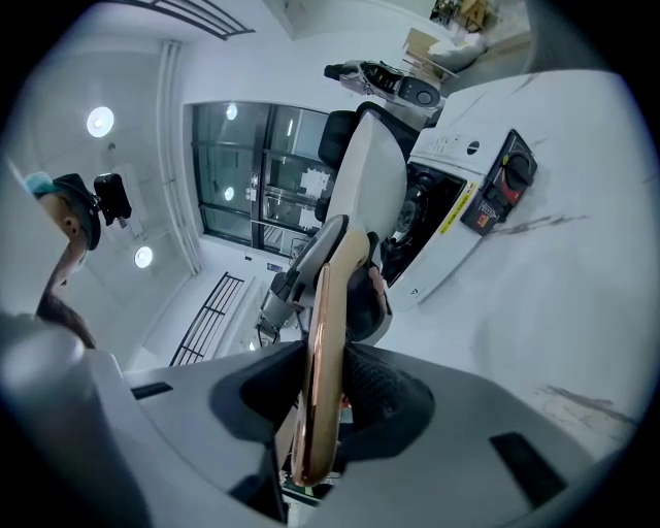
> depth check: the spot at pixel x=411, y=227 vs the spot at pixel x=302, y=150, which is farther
The spot at pixel x=302, y=150
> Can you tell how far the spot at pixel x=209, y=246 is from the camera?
392 cm
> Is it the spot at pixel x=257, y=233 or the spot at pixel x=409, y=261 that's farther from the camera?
The spot at pixel x=257, y=233
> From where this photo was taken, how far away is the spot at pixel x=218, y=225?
387 cm
